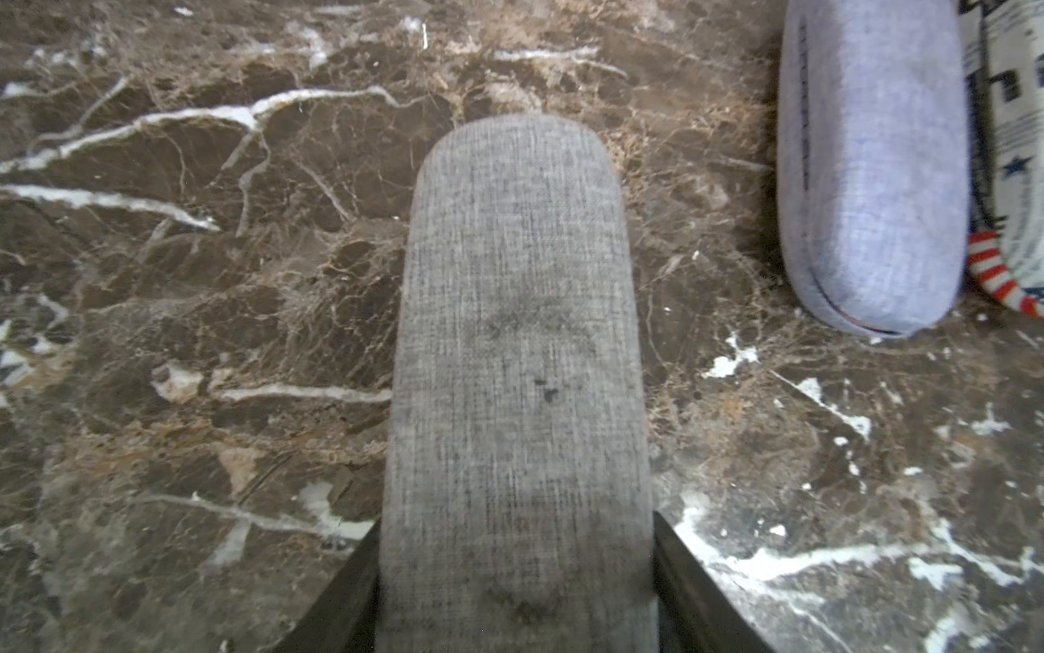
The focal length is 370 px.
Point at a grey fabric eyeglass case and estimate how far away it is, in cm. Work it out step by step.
Pixel: (517, 368)
Edges: (393, 383), (642, 383)
Span in the image = 642 - 393 = 249 px
Actual span ≈ 5.6 cm
Distance from the camera = focal length * actual span / span in the image = 370 * 5.6 / 249 = 8.3 cm
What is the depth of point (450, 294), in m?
0.084
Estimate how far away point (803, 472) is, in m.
0.138
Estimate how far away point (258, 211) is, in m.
0.144
